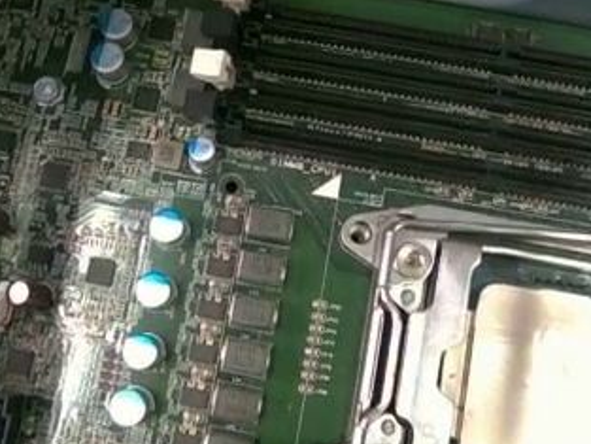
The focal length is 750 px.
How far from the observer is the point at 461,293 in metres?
0.174

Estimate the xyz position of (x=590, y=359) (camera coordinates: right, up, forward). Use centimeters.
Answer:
(6.6, -3.1, 17.2)

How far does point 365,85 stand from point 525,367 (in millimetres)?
77

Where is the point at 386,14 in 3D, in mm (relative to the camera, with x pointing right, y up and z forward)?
(23, 54, 193)

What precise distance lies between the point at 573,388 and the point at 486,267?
1.28 inches

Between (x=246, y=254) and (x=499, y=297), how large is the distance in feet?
0.193

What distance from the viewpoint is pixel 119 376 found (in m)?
0.174

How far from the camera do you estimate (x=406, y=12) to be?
0.634 ft

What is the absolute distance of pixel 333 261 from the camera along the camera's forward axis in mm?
181

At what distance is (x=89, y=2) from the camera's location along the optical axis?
191 millimetres

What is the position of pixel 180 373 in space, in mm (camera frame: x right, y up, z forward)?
(-27, -35, 175)

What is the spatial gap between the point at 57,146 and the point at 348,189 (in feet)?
0.240

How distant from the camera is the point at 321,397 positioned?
0.175 metres

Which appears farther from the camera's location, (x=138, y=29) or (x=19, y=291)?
(x=138, y=29)

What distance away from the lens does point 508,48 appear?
18.9cm

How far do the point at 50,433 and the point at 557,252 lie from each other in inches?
4.98

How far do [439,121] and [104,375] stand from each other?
101 millimetres

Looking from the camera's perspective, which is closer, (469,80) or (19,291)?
(19,291)

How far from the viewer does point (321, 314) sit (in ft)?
0.585

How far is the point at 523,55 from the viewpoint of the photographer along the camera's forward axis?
0.189 meters
